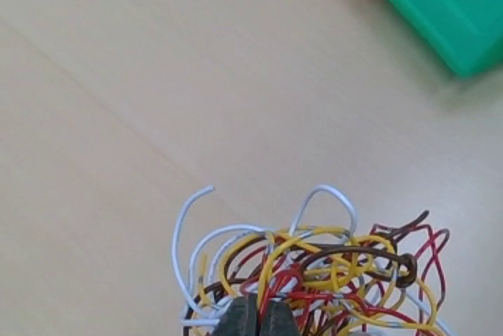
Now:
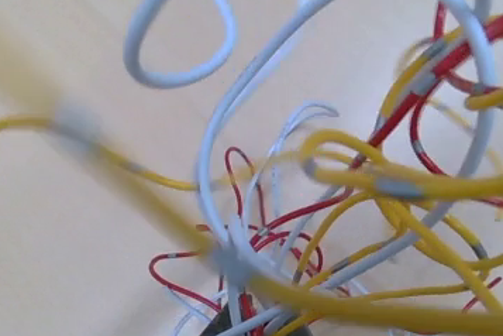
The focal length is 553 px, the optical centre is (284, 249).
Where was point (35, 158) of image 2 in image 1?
[119, 230]
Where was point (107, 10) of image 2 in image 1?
[165, 147]
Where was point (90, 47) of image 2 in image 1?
[154, 167]
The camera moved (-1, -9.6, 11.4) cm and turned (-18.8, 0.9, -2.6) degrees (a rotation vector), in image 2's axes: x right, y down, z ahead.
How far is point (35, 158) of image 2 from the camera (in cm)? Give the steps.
In image 1: (119, 230)
Lens distortion: small
Corrected for the turn = (119, 230) rotated by (18.8, -0.9, 2.6) degrees = (103, 30)
Shift in y = 30 - 158 = -128 px
Pixels from centre = 30 - 249 = -219 px
Depth = (focal length * move down - pixels from centre * move ahead) / shift = (553 * (-9.6) - (-219) * 11.4) / (-128) = (-5308.8 - (-2496.6)) / (-128) = -2812.2 / (-128) = 22.0 cm
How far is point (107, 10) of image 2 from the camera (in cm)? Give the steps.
In image 1: (165, 147)
Lens distortion: small
Corrected for the turn = (165, 147) rotated by (18.8, -0.9, 2.6) degrees = (150, -68)
Shift in y = -68 - 10 = -78 px
Pixels from centre = -68 - 249 = -317 px
Depth = (focal length * move down - pixels from centre * move ahead) / shift = (553 * (-9.6) - (-317) * 11.4) / (-78) = (-5308.8 - (-3613.8)) / (-78) = -1695 / (-78) = 21.7 cm
